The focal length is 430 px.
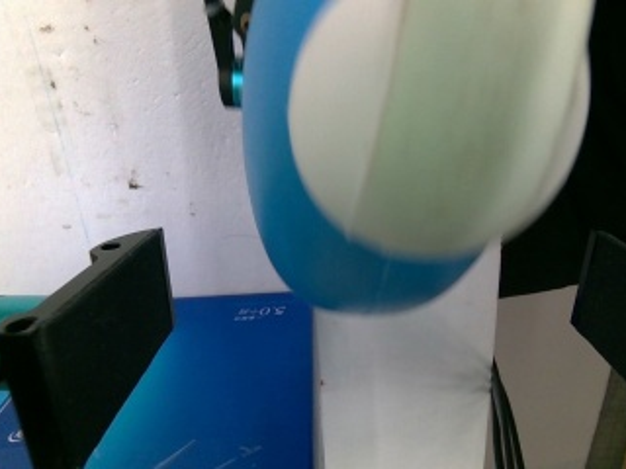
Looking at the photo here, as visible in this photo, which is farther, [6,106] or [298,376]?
[6,106]

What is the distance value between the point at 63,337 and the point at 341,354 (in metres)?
0.29

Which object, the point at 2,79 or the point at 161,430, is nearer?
the point at 161,430

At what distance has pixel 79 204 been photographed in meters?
0.30

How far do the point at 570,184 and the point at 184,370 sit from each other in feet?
1.15

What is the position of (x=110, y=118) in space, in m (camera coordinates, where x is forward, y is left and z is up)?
(0.278, 0.129, 0.075)

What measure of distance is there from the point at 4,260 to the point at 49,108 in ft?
0.38

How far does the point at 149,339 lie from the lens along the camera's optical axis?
0.09m

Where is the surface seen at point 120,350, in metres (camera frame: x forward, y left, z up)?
(0.079, 0.035, -0.021)

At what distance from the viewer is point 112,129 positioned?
11.03 inches

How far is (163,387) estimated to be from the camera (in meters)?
0.22

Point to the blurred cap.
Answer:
[439, 118]

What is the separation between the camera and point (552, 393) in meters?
1.17

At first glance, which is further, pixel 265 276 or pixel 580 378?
pixel 580 378

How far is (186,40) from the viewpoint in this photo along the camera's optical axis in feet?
0.86

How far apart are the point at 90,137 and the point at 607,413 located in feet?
4.87

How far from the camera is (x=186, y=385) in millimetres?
223

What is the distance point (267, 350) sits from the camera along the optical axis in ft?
0.81
